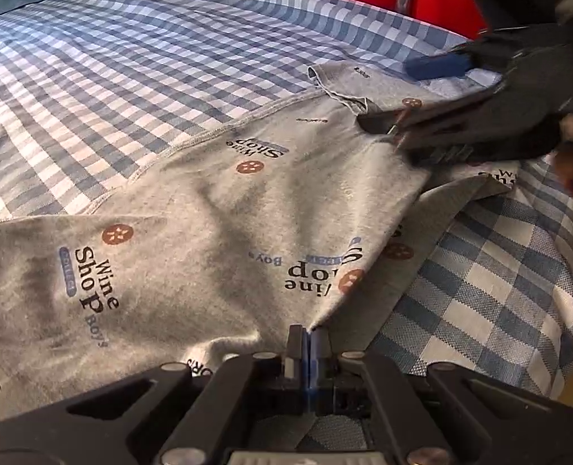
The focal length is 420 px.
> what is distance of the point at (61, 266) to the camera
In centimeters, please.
That's 16.9 centimeters.
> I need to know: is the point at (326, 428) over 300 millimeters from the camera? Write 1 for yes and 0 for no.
0
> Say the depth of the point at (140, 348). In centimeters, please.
Estimated at 15.3 centimeters.
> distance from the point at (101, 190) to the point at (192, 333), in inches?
My estimate is 5.4 inches.
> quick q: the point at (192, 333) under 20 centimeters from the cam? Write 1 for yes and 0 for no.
1
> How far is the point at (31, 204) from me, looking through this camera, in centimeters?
Somewhere near 24.0 centimeters.
